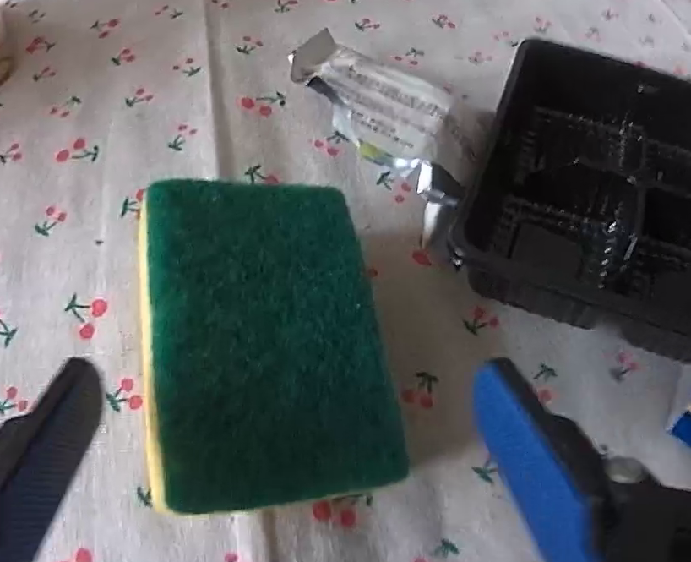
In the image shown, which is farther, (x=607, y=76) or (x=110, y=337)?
(x=607, y=76)

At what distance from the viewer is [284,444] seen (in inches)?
4.45

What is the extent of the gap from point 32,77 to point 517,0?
0.849 feet

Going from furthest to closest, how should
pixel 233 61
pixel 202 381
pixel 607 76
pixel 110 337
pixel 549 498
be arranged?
pixel 233 61, pixel 607 76, pixel 110 337, pixel 202 381, pixel 549 498

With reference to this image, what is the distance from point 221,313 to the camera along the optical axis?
0.121m

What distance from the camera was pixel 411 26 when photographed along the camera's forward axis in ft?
0.757

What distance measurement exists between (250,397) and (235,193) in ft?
0.184

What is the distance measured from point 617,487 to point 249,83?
19.4 centimetres

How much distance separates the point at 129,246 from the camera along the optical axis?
0.541ft

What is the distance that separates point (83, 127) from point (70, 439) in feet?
0.477

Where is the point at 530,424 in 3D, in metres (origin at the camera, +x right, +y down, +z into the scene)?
(0.035, 0.027, 0.091)

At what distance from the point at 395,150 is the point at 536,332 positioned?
78 millimetres

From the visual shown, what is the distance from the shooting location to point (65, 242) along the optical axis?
164 millimetres

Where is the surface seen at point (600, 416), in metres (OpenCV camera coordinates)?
(0.087, 0.047, 0.157)

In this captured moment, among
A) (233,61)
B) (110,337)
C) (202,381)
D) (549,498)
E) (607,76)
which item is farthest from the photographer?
(233,61)

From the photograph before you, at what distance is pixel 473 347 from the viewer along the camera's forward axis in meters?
0.166

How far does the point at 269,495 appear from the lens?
0.351 feet

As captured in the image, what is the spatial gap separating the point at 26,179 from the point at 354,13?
0.170 metres

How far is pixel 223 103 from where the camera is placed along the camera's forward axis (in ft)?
0.642

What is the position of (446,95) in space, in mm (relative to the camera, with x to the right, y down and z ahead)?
(36, -64, 171)

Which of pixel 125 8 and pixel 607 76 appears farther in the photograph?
pixel 125 8

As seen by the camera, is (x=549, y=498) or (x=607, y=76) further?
(x=607, y=76)

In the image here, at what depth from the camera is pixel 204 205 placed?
0.432ft
